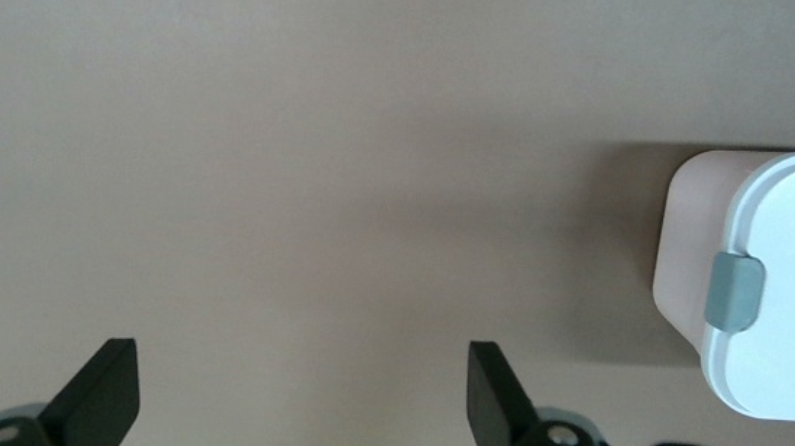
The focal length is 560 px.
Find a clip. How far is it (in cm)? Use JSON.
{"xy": [734, 288], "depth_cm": 45.3}
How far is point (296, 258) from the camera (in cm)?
62.0
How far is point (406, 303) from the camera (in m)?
0.629
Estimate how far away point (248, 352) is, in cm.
64.1
